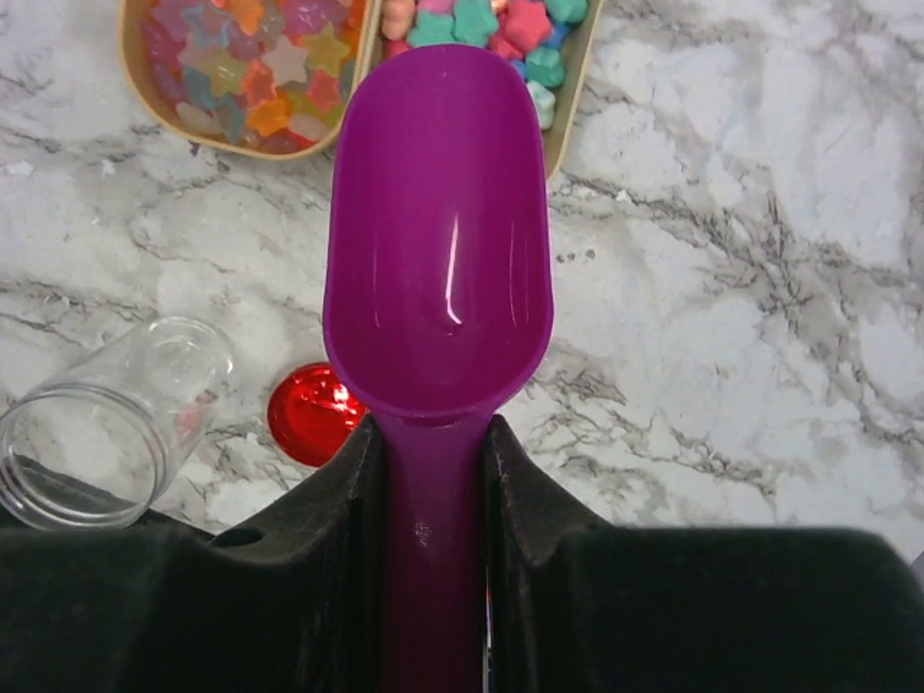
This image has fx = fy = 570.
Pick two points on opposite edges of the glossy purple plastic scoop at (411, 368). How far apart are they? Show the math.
Physical size ≈ 4.7 cm
Endpoints: (335, 368), (534, 368)
Size in pixels = 534 − 335 = 199 px
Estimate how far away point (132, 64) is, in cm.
24.5
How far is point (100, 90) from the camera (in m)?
0.28
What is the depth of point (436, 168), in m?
0.17
